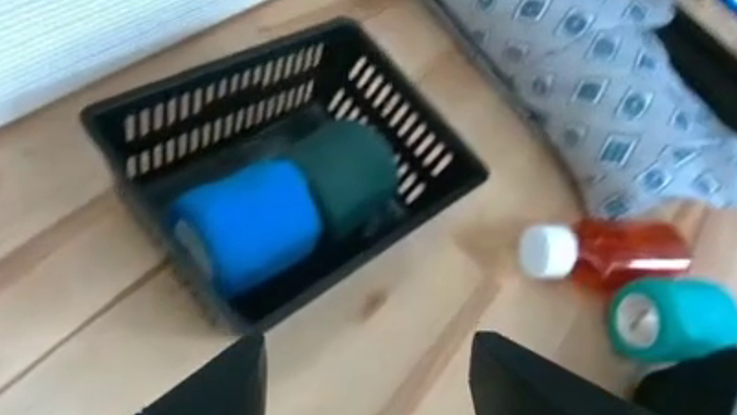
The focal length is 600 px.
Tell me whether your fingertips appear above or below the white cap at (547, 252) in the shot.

The fingertips appear below the white cap at (547, 252) in the shot.

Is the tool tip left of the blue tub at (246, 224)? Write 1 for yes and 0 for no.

0

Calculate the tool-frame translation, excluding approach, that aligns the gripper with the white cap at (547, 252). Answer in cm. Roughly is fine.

The alignment correction needed for the white cap at (547, 252) in the tool frame is 11 cm to the right and 5 cm down.

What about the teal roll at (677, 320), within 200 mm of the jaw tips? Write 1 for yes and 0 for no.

0

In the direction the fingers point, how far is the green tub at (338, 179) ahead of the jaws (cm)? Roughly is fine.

Approx. 17 cm.

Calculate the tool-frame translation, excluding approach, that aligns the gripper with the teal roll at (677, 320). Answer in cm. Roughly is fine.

You'd move 17 cm to the right and 8 cm down.

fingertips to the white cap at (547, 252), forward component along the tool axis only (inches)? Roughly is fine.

8 in along the approach axis.

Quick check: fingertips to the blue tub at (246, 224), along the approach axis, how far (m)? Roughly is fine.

Still 0.14 m.

